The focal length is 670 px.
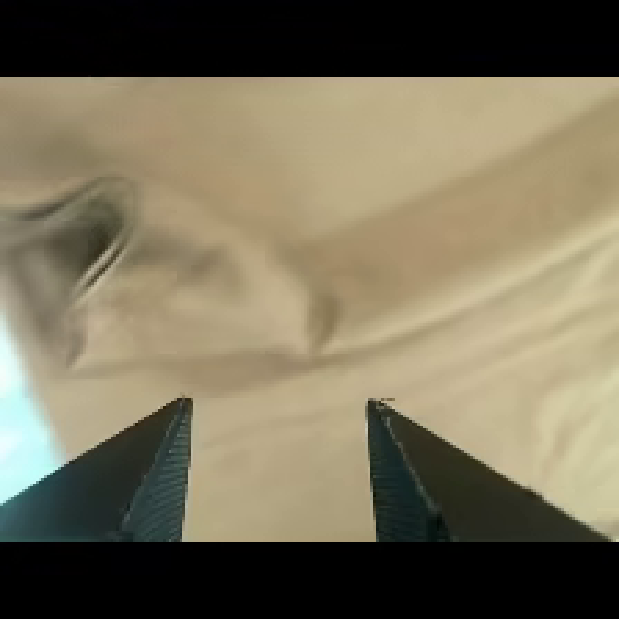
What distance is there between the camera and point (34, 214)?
199 mm

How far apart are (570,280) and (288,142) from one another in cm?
15.7

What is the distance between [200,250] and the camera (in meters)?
0.224

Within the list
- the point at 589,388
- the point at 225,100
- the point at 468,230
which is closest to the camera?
the point at 225,100

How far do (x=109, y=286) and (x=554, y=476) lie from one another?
0.263 metres

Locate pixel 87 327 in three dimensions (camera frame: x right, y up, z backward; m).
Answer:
(-0.066, -0.002, -0.219)

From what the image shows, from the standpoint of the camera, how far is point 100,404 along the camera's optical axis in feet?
0.761

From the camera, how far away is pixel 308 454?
279 millimetres

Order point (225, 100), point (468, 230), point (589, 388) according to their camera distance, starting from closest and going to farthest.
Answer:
point (225, 100), point (468, 230), point (589, 388)

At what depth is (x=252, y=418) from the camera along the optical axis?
0.260 meters

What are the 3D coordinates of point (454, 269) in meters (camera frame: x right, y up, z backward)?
(0.068, 0.021, -0.272)

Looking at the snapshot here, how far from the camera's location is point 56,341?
21.6cm

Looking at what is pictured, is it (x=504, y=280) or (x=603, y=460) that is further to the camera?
(x=603, y=460)

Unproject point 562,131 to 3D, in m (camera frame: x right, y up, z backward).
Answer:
(0.110, 0.076, -0.265)

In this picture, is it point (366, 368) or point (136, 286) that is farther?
point (366, 368)

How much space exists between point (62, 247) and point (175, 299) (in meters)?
0.041

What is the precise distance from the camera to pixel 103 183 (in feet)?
0.666

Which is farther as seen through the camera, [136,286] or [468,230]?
[468,230]

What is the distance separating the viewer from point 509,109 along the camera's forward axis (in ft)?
0.824

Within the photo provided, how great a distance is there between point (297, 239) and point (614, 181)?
150 millimetres

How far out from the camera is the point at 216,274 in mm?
230

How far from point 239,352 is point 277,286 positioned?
0.029 metres
